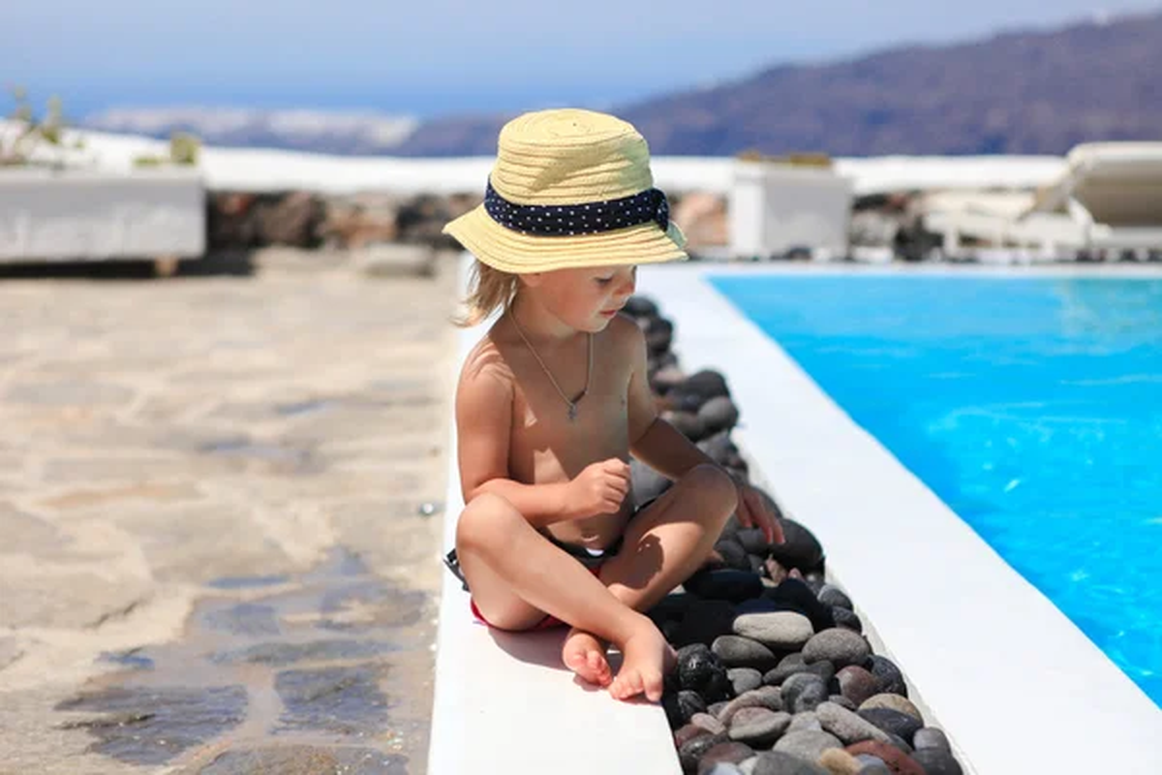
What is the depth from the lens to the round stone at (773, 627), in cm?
274.8
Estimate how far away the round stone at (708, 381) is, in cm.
474.2
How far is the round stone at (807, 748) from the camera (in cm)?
224.8
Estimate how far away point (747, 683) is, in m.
2.64
